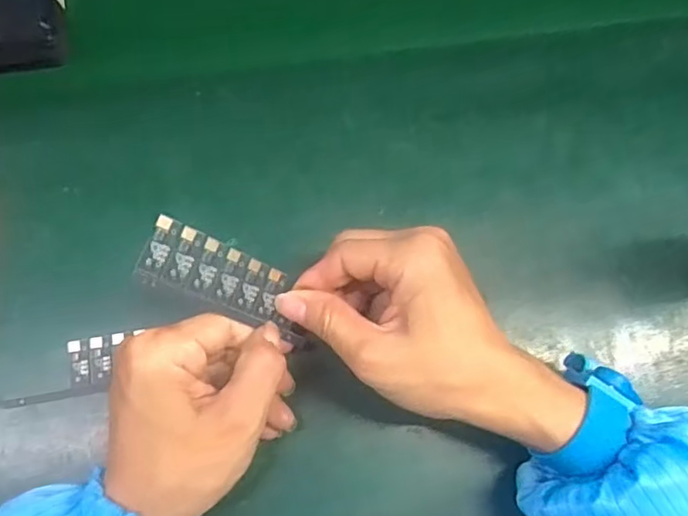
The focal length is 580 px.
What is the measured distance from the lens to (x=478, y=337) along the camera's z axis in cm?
24.9

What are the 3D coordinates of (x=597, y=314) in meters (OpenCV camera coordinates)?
(0.142, 0.032, 0.330)

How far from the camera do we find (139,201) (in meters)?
0.338

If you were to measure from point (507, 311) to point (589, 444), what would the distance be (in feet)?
0.316

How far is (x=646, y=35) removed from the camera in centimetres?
38.0

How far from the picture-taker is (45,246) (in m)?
0.326

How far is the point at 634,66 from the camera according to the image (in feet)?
1.218

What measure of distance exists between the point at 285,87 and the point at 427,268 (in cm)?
17.2

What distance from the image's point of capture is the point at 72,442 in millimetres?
301

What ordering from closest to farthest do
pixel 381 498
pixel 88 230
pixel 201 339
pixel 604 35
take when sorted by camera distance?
pixel 201 339 < pixel 381 498 < pixel 88 230 < pixel 604 35

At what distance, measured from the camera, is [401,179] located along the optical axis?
1.136 ft

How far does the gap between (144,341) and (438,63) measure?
24.5cm

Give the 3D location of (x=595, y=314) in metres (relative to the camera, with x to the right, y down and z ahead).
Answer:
(0.141, 0.032, 0.330)

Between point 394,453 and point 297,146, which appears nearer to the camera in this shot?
point 394,453

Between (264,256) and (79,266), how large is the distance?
0.346 ft

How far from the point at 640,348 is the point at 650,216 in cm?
7.9

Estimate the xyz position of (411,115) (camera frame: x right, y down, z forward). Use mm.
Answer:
(41, -87, 357)

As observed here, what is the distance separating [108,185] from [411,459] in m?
0.232

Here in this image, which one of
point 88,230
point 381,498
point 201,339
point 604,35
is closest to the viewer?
point 201,339

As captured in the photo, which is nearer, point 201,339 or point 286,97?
point 201,339

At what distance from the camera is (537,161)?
352mm

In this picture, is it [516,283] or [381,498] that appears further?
[516,283]

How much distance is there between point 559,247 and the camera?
34.0 centimetres
